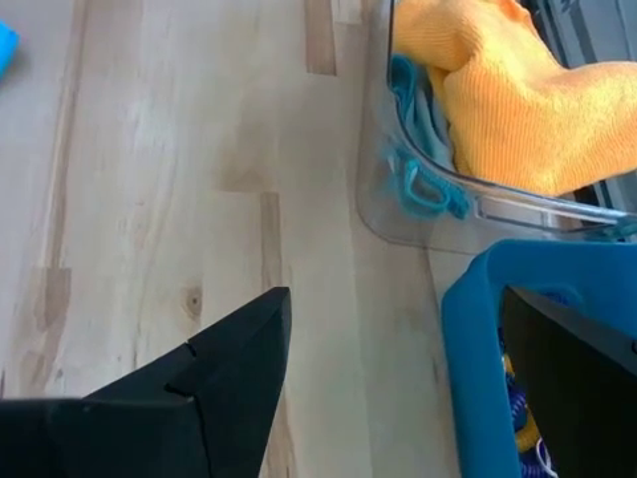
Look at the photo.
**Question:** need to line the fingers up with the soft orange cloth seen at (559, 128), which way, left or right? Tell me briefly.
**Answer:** Right, no doubt.

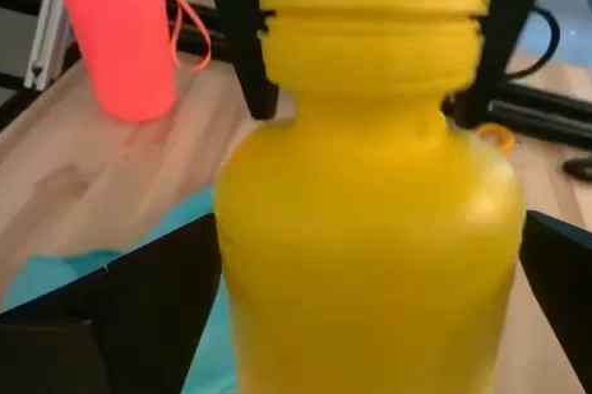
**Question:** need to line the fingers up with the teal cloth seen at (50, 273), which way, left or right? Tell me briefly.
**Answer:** Left, no doubt.

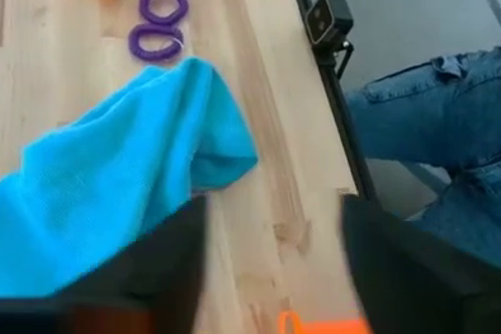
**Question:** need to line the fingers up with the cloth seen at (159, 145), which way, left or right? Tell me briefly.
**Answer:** Left, no doubt.

